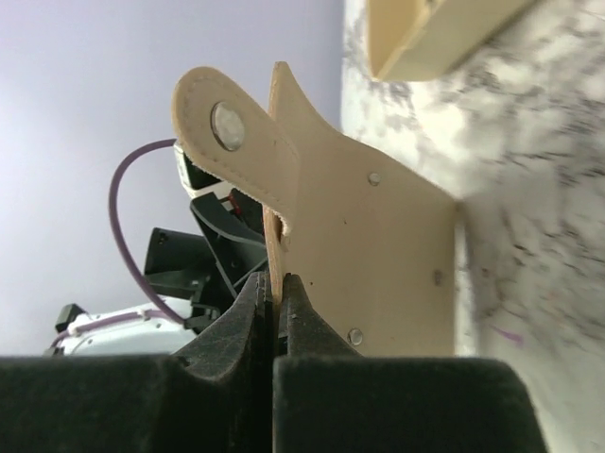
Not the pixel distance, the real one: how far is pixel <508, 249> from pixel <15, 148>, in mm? ~830 mm
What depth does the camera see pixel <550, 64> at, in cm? ~16.3 cm
